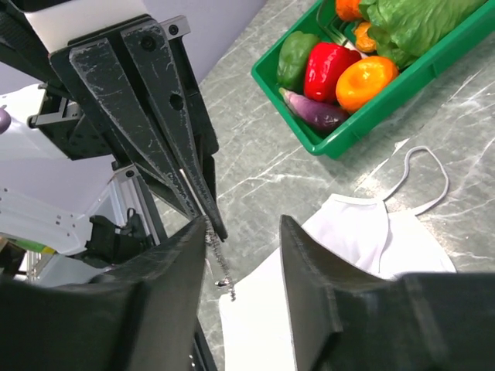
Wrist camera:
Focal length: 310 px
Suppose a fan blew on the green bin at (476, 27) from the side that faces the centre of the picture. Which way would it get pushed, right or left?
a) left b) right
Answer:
b)
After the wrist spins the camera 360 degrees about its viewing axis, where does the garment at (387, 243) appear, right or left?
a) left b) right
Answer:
b)
